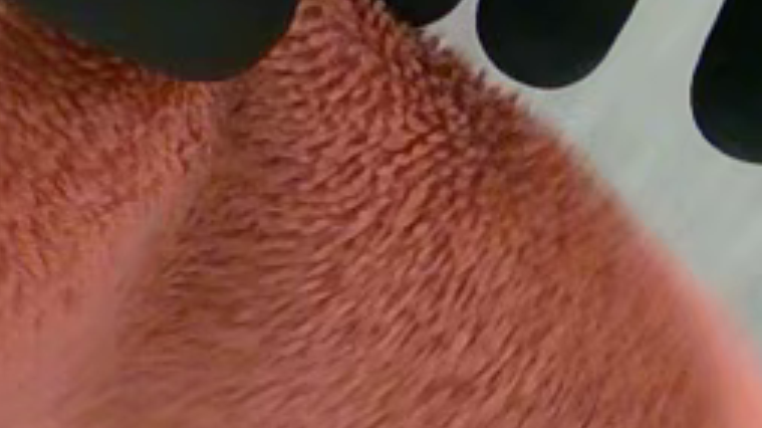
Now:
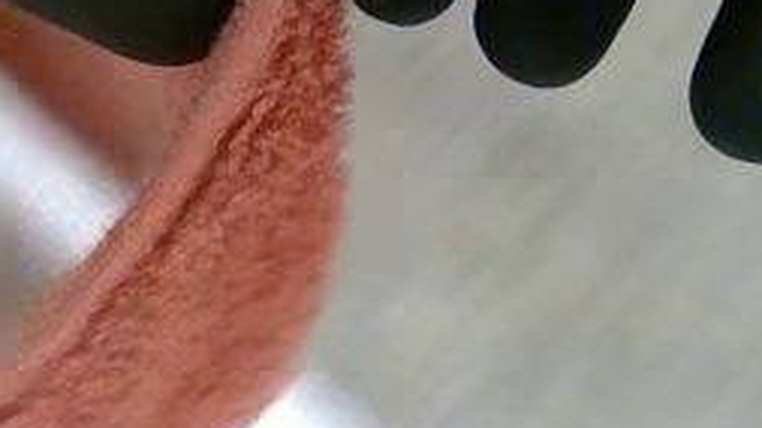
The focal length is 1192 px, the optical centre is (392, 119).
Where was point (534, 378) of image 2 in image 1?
out of view
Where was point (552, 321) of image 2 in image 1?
out of view
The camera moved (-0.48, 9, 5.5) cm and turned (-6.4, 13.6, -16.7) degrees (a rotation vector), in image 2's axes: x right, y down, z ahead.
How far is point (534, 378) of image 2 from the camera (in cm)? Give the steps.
Match in image 1: out of view, so can't triangulate
Estimated depth ≈ 57.5 cm
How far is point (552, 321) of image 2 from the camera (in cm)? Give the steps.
Match in image 1: out of view, so can't triangulate
Estimated depth ≈ 57.0 cm
